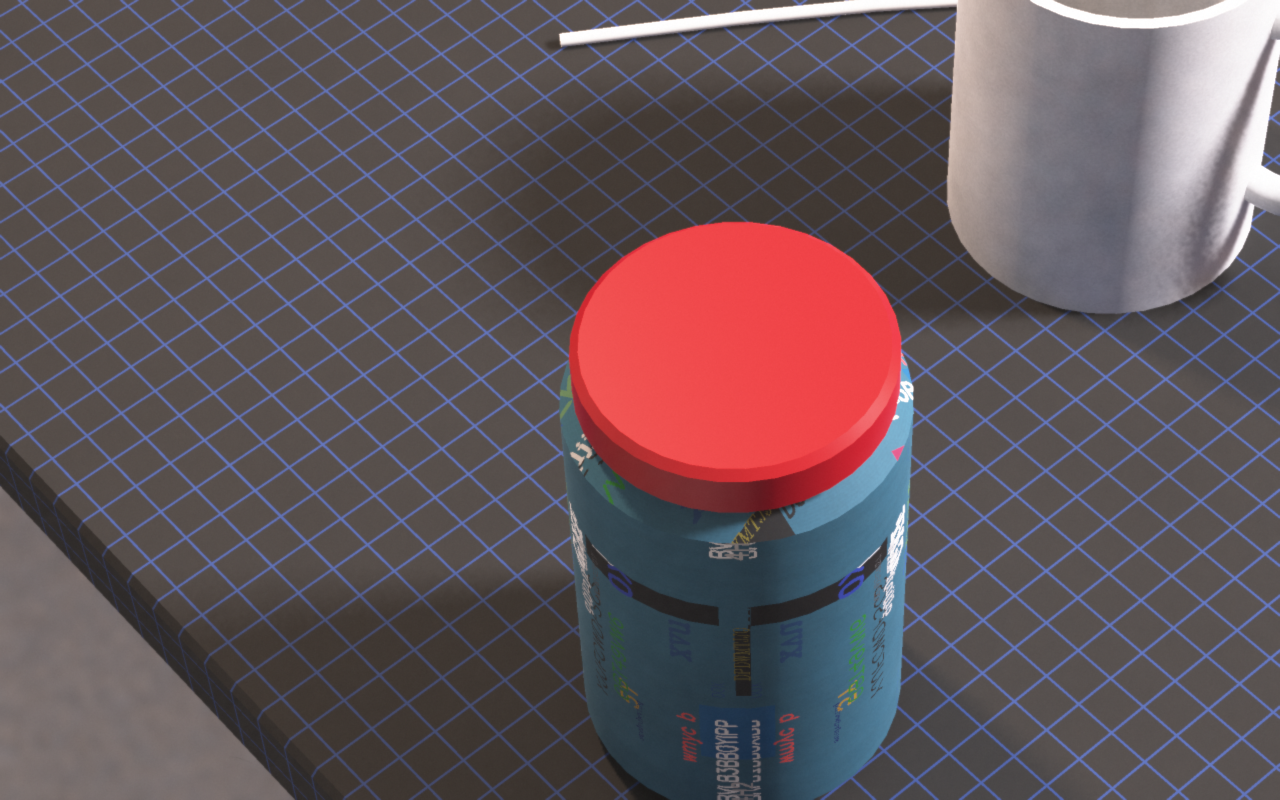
closer one? the jar at pixel (738, 511) / the surface at (103, 226)
jar at pixel (738, 511)

What's the 3D distance the surface at (199, 392) to the jar at pixel (738, 511), in millimetres? No need to be exact. Just the number.
235

Determine the distance from the surface at (857, 441) to the surface at (103, 226). In millimetres, please. No need to be exact. Just the number.
306

So is the surface at (647, 270) further from the camera than 1000 millimetres, would you say? Reply YES or NO.
NO

